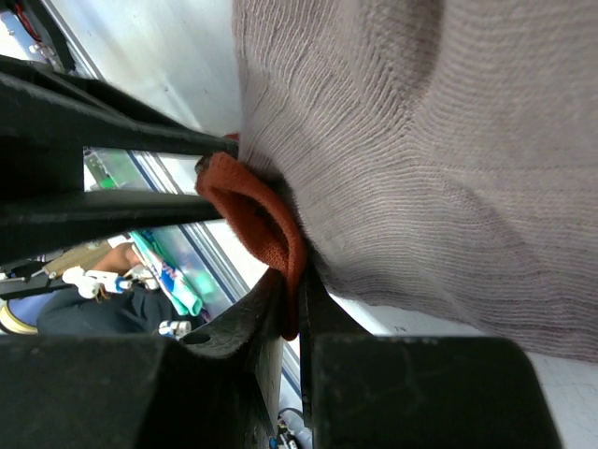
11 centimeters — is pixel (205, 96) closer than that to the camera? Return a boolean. False
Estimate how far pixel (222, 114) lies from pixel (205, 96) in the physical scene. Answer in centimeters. 1.3 centimeters.
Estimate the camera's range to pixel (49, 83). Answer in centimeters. 12.7 centimeters.
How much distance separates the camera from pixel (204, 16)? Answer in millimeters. 114 millimeters.
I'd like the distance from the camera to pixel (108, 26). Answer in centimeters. 19.8 centimeters.
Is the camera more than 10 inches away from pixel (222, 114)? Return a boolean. False
